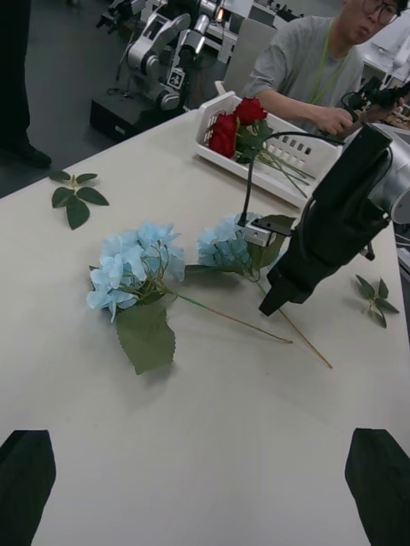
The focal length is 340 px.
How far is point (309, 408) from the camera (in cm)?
44.5
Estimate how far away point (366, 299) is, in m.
0.67
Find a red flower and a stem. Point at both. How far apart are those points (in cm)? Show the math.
Red flower: at (248, 111), depth: about 87.0 cm
Stem: at (260, 285), depth: about 58.5 cm
Difference across the image: about 44.5 cm
Depth difference = 87.0 - 58.5 = 28.5 cm
Straight-line distance = sqrt(difference across the image^2 + depth difference^2) = sqrt(44.5^2 + 28.5^2) = 52.8 cm
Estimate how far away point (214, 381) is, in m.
0.42
